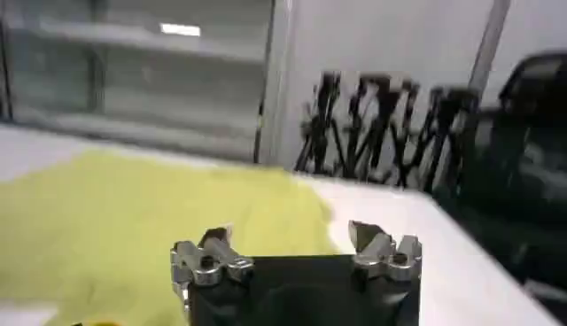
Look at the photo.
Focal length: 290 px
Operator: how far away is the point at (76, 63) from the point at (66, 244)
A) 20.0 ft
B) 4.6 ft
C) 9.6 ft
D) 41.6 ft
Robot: B)
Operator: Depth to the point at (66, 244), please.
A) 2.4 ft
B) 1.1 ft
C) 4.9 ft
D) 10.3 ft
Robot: B)
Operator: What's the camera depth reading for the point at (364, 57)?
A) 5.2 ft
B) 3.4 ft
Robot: A)
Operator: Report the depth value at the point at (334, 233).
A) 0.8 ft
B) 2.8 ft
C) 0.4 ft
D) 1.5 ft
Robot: D)
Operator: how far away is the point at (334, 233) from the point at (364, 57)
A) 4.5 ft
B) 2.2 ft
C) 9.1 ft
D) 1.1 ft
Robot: A)
